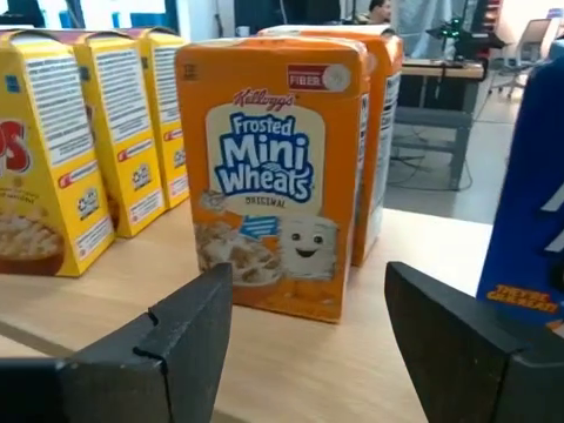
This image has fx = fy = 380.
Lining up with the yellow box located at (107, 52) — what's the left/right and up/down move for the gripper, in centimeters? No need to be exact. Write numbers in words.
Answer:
Left eleven centimetres / up six centimetres.
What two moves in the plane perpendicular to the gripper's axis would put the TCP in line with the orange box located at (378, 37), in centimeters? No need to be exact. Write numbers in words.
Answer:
Right four centimetres / up seven centimetres.
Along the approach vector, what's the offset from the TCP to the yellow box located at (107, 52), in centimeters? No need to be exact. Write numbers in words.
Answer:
Thirteen centimetres.
